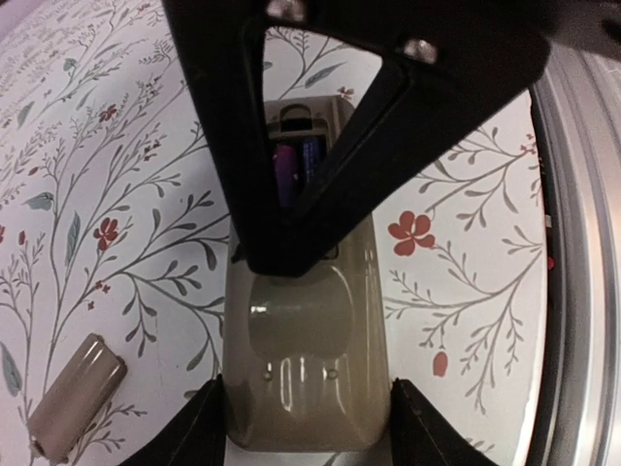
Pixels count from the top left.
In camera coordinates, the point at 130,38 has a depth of 21 cm.
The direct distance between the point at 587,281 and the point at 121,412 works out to 19 cm.
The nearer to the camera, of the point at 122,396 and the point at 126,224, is the point at 122,396.
